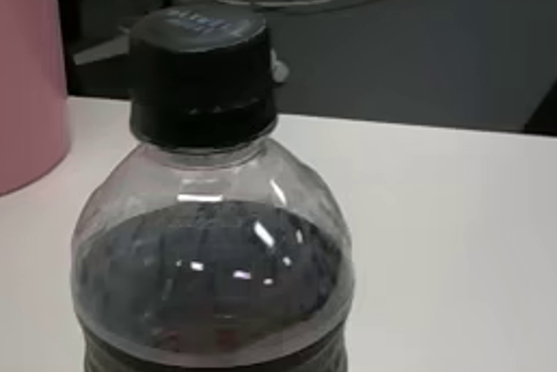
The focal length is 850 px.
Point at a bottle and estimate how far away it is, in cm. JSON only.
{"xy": [214, 368], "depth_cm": 18.3}
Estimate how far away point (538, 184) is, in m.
0.47
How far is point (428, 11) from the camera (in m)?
3.15
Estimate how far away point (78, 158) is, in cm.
52.2
